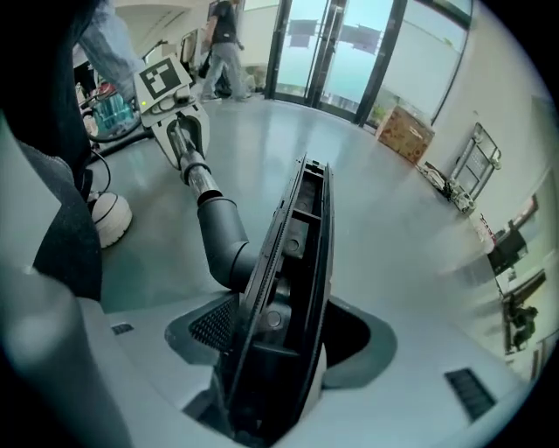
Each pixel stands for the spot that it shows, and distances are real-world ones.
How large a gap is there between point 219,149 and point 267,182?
206mm

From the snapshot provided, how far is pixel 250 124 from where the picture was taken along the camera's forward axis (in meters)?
0.51

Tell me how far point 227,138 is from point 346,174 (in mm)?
402

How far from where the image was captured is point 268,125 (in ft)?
1.74

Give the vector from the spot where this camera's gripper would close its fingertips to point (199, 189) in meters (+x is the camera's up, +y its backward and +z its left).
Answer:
(0.103, -0.051, 0.100)

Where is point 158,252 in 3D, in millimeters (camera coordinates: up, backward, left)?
(-37, -149, 175)

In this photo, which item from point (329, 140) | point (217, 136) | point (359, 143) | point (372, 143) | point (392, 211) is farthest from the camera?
point (372, 143)

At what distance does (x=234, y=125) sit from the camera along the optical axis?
18.87 inches

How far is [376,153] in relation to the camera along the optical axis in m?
0.66

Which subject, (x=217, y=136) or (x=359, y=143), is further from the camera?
(x=359, y=143)

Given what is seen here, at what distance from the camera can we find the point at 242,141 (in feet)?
1.24

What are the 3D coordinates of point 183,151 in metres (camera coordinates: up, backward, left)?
(0.146, -0.203, 0.186)

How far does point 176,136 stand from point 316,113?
1.77m

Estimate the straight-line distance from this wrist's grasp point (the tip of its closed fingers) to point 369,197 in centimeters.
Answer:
35.0

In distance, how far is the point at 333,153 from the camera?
44.3 centimetres

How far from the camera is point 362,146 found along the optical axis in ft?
2.14

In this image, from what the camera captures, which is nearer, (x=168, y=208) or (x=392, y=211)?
(x=168, y=208)

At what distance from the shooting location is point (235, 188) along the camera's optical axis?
0.24m

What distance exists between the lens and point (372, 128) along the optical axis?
4.540ft

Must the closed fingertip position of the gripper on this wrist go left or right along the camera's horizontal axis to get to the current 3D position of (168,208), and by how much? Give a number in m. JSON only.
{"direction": "left", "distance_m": 0.189}

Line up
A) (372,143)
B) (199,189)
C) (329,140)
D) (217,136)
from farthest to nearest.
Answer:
(372,143) → (329,140) → (217,136) → (199,189)

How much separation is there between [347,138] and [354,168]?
18.77 inches

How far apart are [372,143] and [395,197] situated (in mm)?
864

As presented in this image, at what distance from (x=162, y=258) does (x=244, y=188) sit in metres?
0.18

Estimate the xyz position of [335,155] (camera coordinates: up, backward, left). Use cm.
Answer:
(26.7, -43.5, -21.2)

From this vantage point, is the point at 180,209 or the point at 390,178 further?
the point at 390,178
